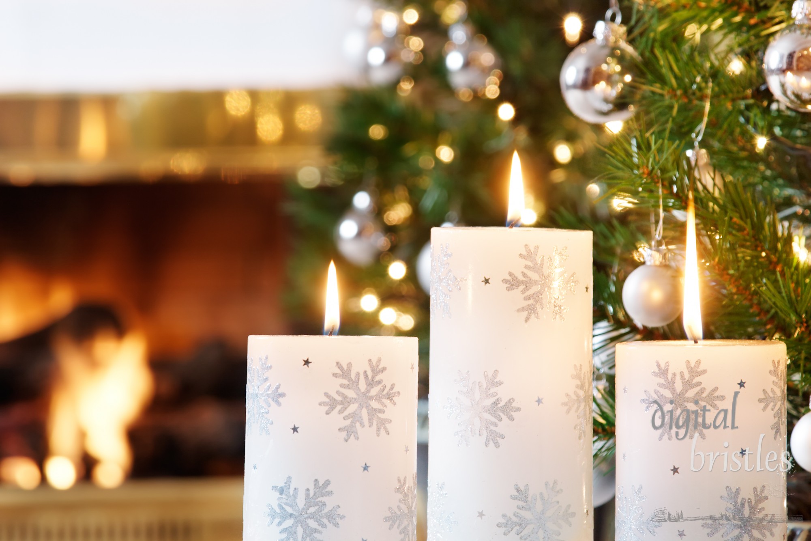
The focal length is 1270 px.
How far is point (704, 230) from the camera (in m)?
0.620
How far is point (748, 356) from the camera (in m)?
0.516
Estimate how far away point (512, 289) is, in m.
0.545
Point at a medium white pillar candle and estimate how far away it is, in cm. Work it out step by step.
Position in the image: (330, 438)
Endpoints: (325, 537), (336, 336)
Size in the image = √((336 − 325)² + (537 − 336)²) = 201 px
True size ≈ 8.5 cm
Depth = focal length × true size / size in the image = 1270 × 8.5 / 201 = 53.7 cm
